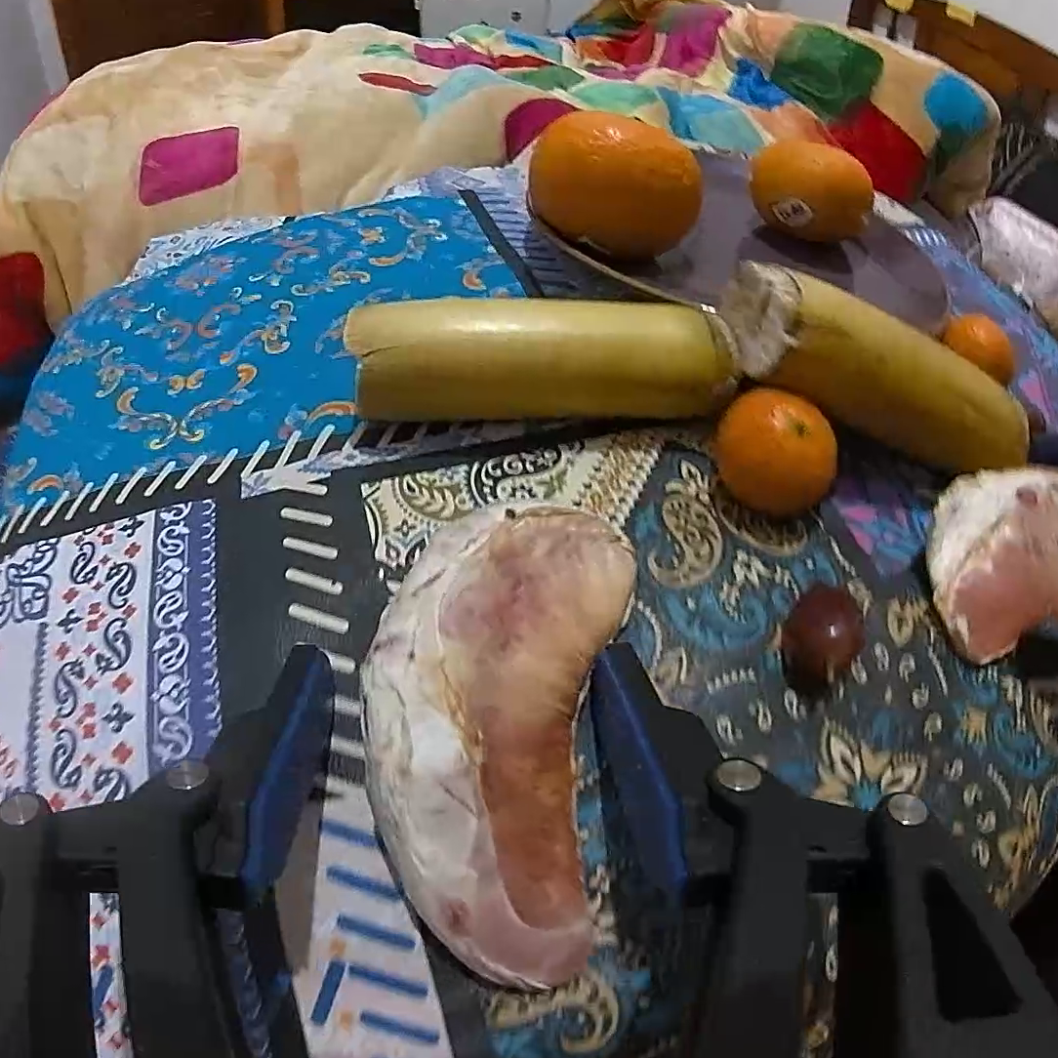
Prompt: Hey, how wide's the long yellow roll near (432, 360) in centimeters? Roughly is fine. Answer in a sentence.
Response: For the long yellow roll near (432, 360), the width is 3 cm.

Prompt: ok so the long yellow roll near (432, 360) and the orange near (617, 183), which one is further away from the camera in this shot
Answer in a sentence.
Response: Between the long yellow roll near (432, 360) and the orange near (617, 183), the greater distance from the camera belongs to the orange.

